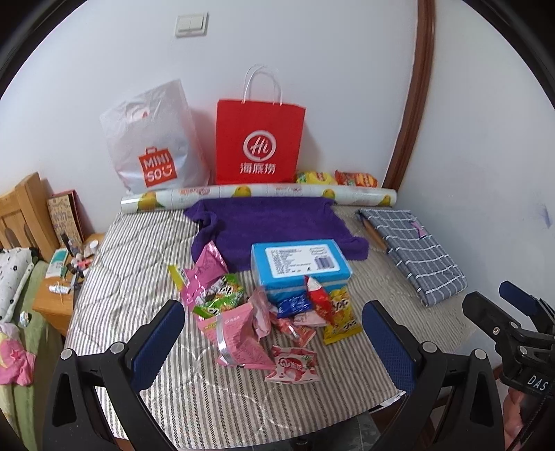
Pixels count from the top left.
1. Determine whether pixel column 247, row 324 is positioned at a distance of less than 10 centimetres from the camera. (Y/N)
N.
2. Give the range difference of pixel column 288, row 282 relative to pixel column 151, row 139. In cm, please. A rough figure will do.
-8
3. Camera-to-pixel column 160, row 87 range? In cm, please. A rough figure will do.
31
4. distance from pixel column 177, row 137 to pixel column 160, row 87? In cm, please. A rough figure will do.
13
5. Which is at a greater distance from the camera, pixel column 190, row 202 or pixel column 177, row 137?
pixel column 190, row 202
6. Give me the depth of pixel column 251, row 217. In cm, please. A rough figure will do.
52
